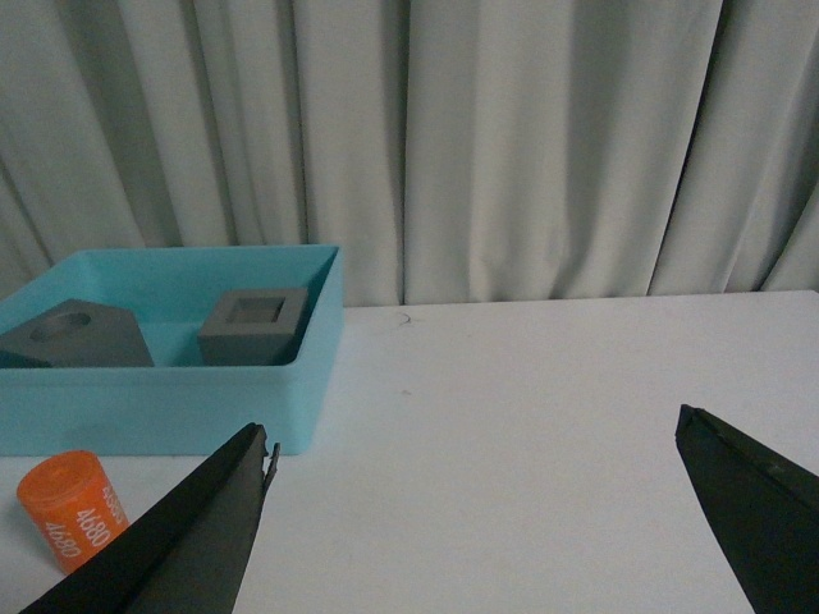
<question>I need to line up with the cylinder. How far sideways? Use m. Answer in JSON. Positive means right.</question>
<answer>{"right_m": -0.225}</answer>
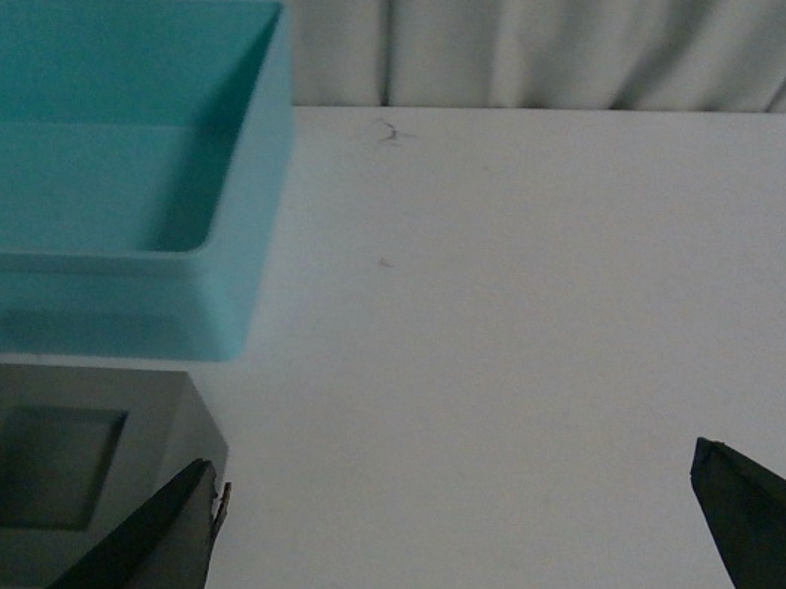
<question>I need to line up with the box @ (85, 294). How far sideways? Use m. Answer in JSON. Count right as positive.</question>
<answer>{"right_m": -0.155}</answer>
